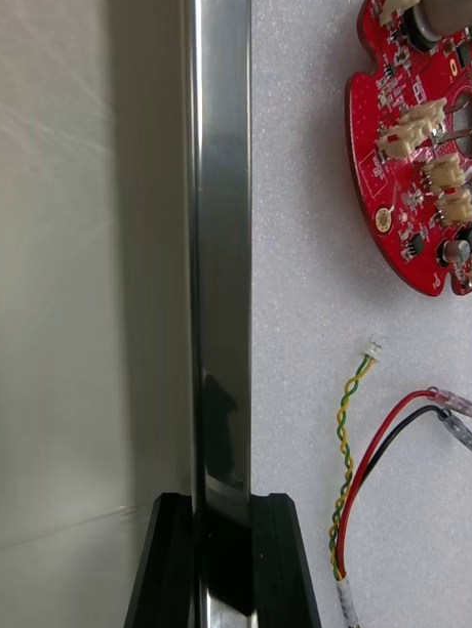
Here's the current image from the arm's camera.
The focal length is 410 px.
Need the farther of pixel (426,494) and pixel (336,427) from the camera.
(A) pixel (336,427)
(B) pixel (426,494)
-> B
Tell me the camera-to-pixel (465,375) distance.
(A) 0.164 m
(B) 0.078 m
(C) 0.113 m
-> A
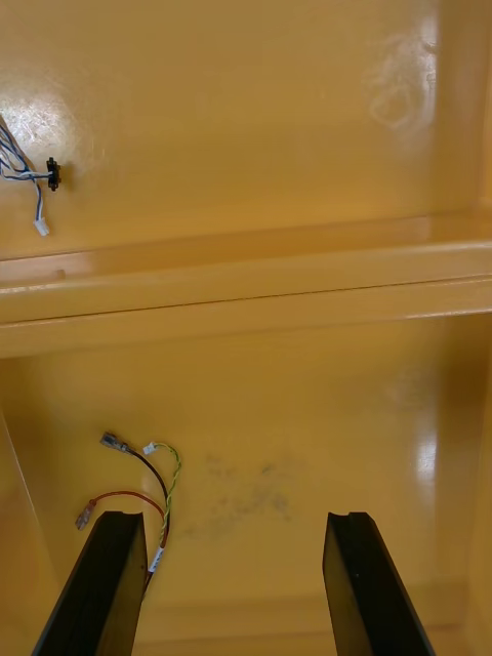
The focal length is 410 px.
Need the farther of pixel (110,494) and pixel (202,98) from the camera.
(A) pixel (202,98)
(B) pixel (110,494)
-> B
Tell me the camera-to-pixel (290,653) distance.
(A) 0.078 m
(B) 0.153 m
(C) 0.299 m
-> C
